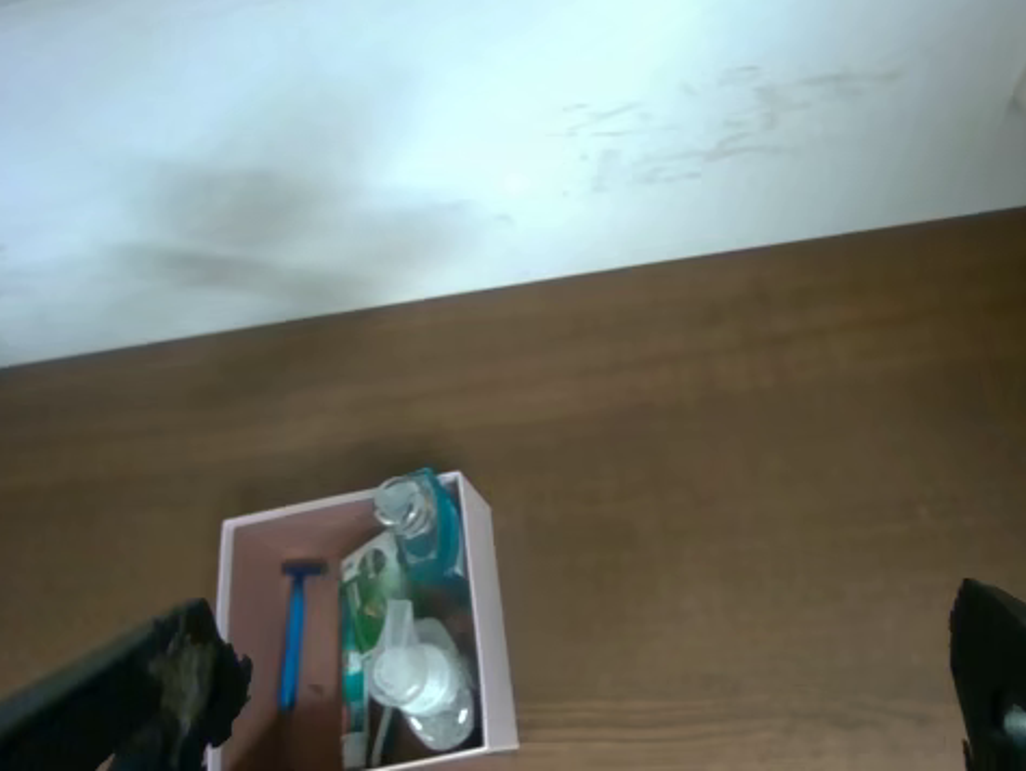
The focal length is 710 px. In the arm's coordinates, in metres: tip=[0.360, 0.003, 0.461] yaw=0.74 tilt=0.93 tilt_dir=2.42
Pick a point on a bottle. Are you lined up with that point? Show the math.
Bottle: pixel (421, 681)
Going straight down, the gripper lands at: (656, 733)
Error right in the picture ≈ -0.127 m
Error up in the picture ≈ 0.023 m
Picture right, in the arm's axes = (cos(yaw), sin(yaw)) = (cos(0.74), sin(0.74)) = (0.738, 0.674)
Picture up, in the arm's axes = (-sin(yaw), cos(yaw)) = (-0.674, 0.738)
Move = error right × picture right + error up × picture up = -0.127 × (0.738, 0.674) + 0.023 × (-0.674, 0.738) = (-0.109, -0.069) m
Target = tip + move = (0.360, 0.003) + (-0.109, -0.069) = (0.251, -0.066) m
Length of the move = √((-0.109)² + (-0.069)²) = 0.129 m
Lined up (within 0.02 m)? 0.129 ≥ 0.02, so no
